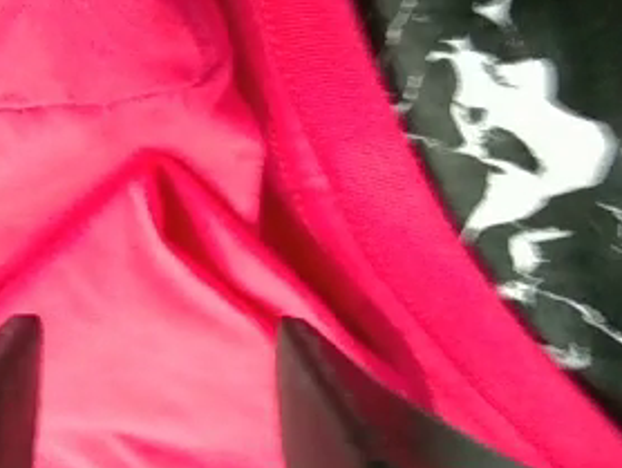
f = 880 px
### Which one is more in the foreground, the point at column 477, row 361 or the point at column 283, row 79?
The point at column 283, row 79

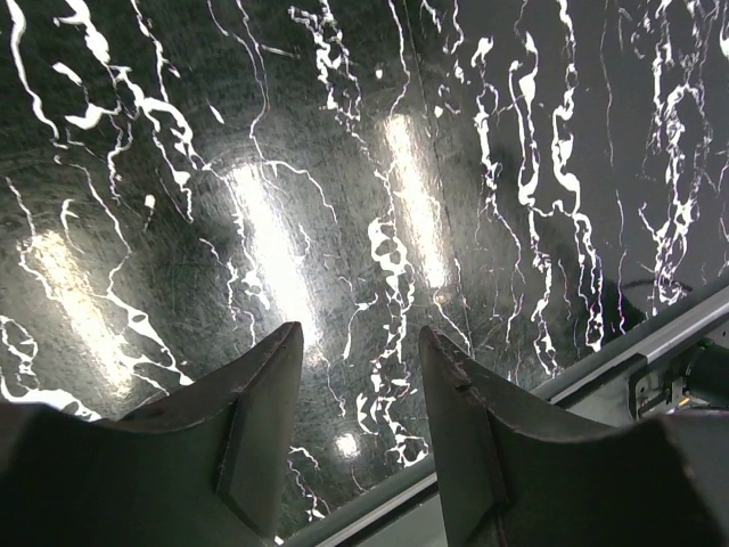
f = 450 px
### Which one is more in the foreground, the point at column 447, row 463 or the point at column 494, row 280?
The point at column 447, row 463

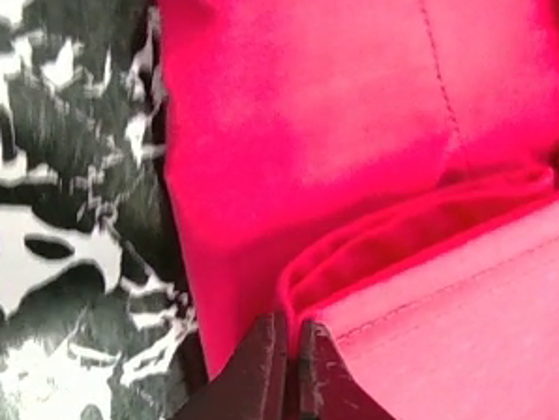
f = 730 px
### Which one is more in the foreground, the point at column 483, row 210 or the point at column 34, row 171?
The point at column 34, row 171

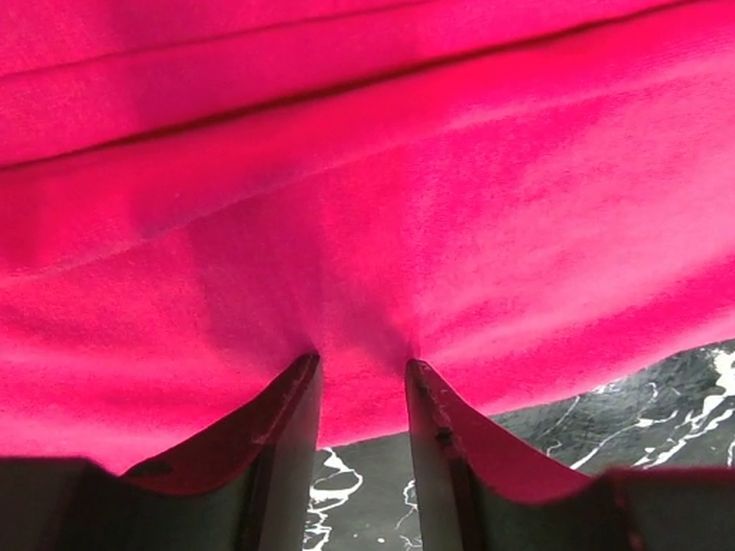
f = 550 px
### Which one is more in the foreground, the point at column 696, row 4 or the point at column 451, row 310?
The point at column 696, row 4

